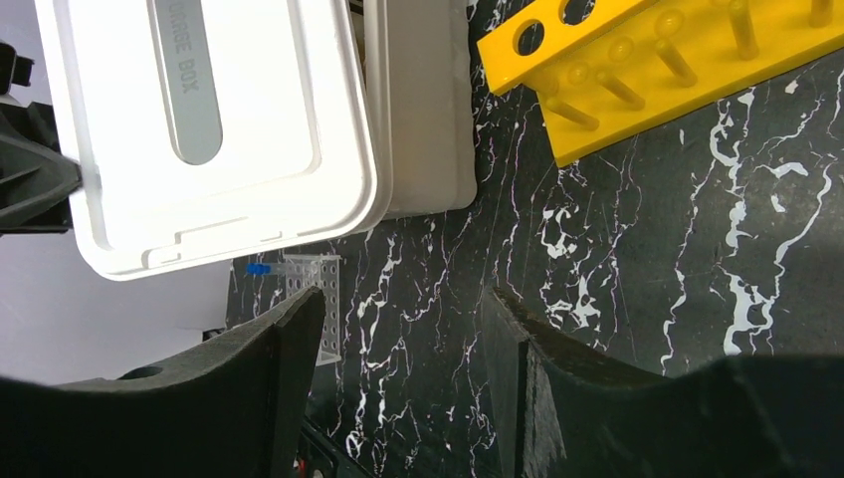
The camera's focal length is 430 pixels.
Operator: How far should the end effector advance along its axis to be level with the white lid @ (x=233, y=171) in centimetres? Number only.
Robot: 12.9
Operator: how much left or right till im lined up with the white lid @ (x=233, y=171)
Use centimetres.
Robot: left: 11.1
